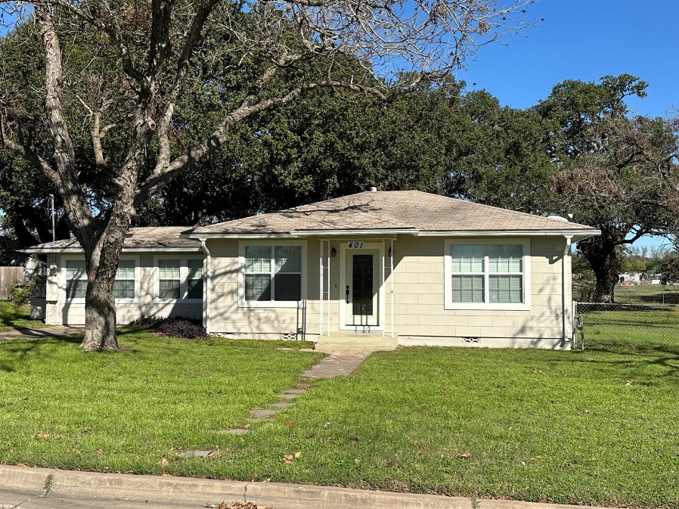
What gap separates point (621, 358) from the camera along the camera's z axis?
12774 millimetres

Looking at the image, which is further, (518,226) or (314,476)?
(518,226)

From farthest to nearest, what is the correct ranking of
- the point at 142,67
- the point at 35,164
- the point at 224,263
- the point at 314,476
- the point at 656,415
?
the point at 142,67, the point at 224,263, the point at 35,164, the point at 656,415, the point at 314,476

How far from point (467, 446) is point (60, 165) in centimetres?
1071

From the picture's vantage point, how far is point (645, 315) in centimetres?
2954

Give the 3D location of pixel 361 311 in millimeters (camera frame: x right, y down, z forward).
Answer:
(537, 1418, 15816)

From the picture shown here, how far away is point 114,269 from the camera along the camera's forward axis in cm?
1295

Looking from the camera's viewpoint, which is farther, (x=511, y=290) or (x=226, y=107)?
(x=226, y=107)

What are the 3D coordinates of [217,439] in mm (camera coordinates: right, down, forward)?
(-1235, 1873, 6372)

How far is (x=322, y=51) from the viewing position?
43.3 feet

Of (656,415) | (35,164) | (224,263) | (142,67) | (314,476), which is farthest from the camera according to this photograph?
(142,67)

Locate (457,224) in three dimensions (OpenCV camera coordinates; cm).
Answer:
(288, -74, 1543)

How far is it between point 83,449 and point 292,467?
6.91ft

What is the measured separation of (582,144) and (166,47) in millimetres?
35650

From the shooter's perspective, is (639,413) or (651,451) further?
(639,413)

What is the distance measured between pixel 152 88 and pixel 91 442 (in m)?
8.42

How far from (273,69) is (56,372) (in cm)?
753

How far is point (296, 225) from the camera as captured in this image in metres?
15.8

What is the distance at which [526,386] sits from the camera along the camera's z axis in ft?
31.0

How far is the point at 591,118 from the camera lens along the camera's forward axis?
139 feet

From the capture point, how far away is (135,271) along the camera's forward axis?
1916 centimetres

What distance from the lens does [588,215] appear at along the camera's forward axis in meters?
32.6

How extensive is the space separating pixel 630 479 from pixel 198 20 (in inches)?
416
